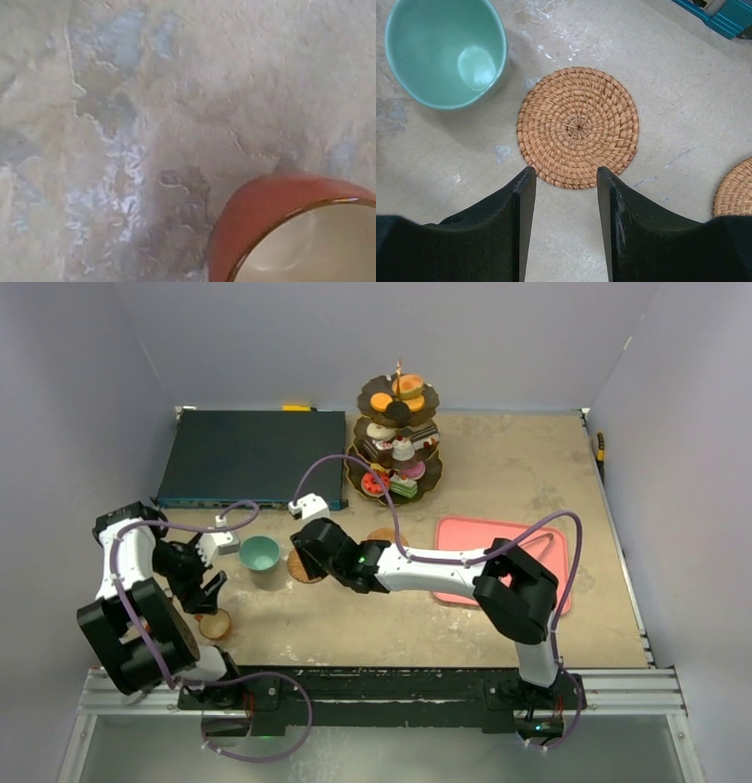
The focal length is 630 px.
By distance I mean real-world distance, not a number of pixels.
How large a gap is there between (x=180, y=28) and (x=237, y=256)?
74 mm

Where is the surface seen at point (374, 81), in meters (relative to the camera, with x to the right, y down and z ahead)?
(0.064, -0.020, 0.217)

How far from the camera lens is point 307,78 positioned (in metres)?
0.21

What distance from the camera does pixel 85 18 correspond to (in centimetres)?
19.3

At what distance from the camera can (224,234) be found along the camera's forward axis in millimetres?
191

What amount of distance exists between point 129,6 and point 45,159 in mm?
54

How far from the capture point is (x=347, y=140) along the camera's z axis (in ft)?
0.73

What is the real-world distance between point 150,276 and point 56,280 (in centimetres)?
3.3

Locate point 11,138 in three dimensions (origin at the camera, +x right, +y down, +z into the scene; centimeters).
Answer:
(-5.5, 0.0, 19.9)

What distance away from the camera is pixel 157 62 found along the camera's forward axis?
0.660 feet

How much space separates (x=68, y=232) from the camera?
0.21 m

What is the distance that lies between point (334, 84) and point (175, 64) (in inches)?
2.15

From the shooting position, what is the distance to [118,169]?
0.21 metres

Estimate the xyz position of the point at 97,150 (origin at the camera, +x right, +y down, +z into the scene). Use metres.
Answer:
(-0.029, 0.004, 0.205)

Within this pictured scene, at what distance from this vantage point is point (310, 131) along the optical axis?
0.22 metres

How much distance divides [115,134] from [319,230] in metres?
0.08

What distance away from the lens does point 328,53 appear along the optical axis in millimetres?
211

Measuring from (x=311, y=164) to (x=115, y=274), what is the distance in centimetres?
7.9
